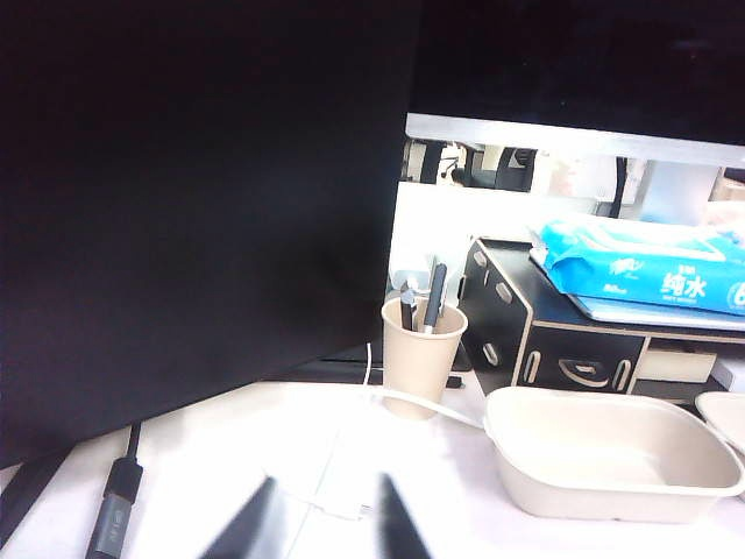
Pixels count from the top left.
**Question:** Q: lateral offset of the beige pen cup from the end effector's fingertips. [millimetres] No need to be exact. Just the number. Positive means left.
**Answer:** -36

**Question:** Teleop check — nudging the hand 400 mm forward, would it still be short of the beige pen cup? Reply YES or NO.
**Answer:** NO

